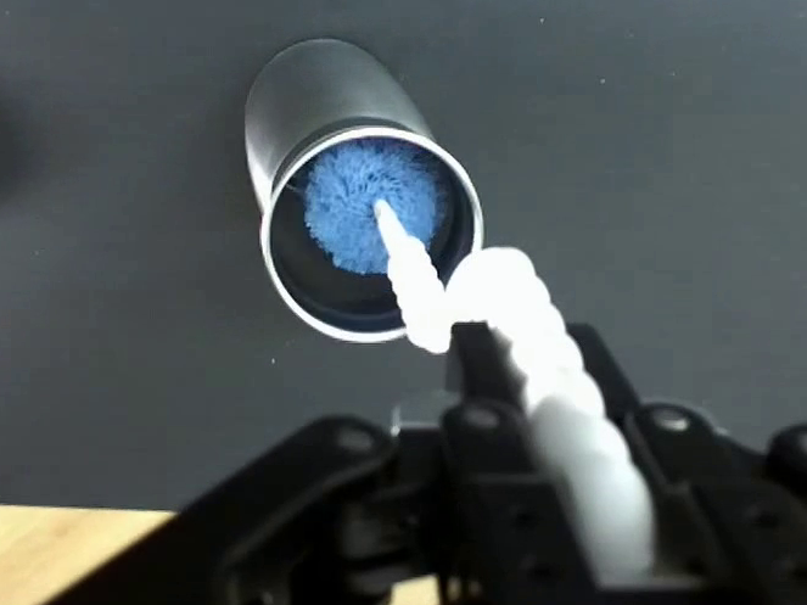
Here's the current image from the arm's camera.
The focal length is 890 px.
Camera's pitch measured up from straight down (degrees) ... 25
